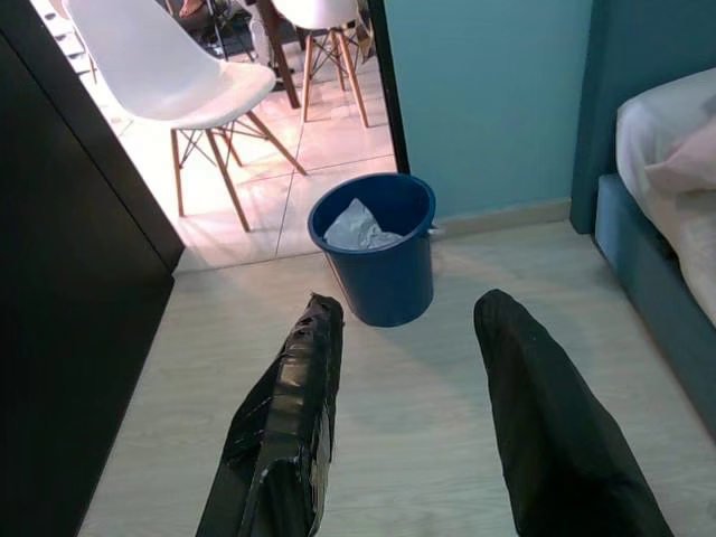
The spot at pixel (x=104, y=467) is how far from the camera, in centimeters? 101.4
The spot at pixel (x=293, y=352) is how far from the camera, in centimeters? 7.8
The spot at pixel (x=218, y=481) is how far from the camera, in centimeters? 6.2
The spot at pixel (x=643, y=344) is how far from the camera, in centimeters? 96.6
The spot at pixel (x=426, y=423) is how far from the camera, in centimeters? 93.9
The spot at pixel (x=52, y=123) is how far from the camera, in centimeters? 104.7
